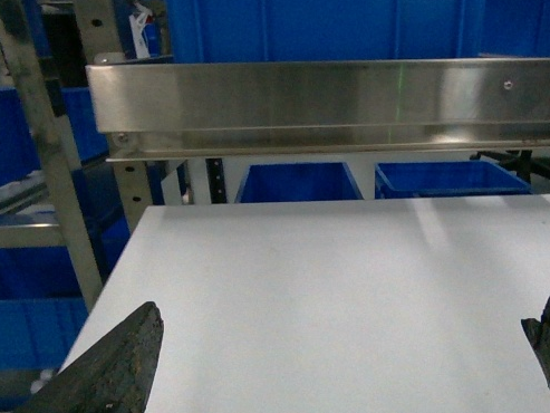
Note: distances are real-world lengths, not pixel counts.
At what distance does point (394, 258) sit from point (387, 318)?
0.302 ft

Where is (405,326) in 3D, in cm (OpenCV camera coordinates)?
(11.3, 10.4, 38.0)

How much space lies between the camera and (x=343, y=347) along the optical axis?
364 mm

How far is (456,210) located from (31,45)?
1.825 ft

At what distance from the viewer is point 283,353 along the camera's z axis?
1.191 ft

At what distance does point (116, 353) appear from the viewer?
0.269ft

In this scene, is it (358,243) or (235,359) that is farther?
(358,243)

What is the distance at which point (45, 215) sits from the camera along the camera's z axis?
724mm

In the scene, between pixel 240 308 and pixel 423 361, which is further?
pixel 240 308

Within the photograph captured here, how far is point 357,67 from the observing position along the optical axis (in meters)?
0.46

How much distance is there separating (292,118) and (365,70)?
0.09m

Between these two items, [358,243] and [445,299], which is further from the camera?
[358,243]

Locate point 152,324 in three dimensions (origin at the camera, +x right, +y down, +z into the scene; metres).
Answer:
(-0.025, 0.025, 0.095)

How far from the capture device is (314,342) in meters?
0.37

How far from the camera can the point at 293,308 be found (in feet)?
1.34

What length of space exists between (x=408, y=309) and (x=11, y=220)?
615 mm

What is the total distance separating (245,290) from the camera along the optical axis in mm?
436

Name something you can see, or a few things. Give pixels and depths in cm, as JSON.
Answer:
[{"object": "rack", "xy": [45, 163], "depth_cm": 64.9}, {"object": "white table", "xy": [336, 297], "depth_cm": 41.9}]
